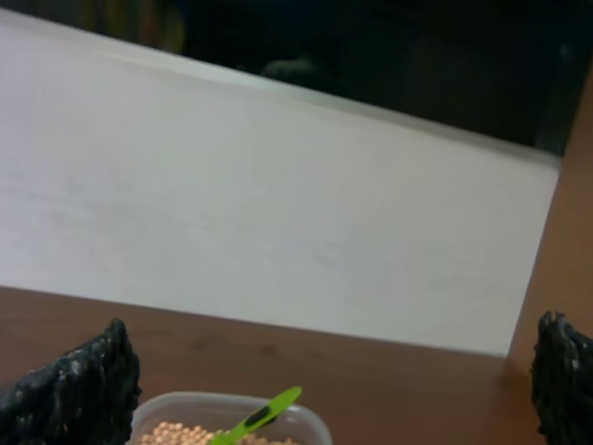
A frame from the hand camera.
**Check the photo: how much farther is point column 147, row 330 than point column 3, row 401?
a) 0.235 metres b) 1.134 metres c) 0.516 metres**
c

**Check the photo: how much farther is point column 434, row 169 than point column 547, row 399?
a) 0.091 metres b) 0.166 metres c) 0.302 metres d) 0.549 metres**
d

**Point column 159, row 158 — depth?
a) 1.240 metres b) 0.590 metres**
b

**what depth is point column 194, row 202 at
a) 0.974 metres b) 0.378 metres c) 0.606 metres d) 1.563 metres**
c

